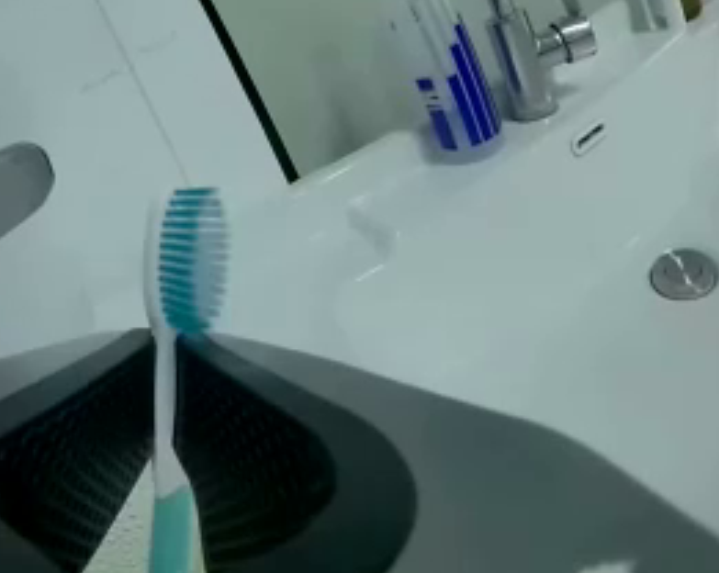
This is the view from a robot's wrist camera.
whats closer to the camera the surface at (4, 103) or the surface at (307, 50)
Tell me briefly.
The surface at (4, 103), by the look of it.

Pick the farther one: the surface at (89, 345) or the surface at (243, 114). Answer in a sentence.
The surface at (243, 114) is the more distant one.

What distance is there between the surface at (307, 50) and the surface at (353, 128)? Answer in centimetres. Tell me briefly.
About 13.2 cm apart.

